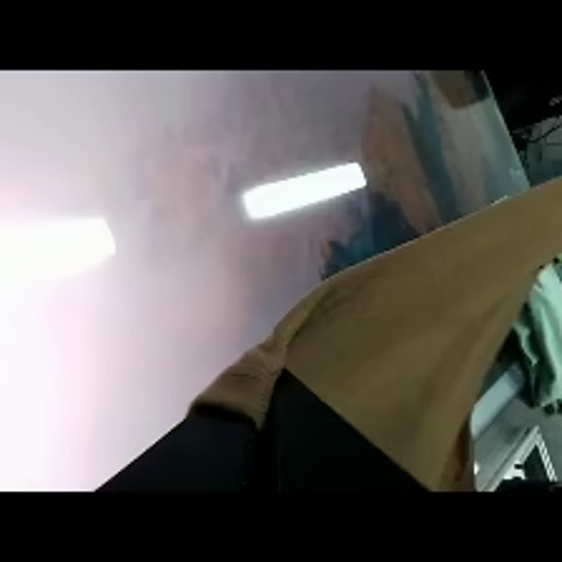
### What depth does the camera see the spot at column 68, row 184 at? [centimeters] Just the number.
48.0

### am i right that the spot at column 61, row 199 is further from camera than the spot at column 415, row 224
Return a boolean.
false

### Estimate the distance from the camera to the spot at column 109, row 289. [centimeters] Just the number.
48.4

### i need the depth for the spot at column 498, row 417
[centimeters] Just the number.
87.8

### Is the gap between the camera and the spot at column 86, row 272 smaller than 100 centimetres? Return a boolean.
true

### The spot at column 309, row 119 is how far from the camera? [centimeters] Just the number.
70.4

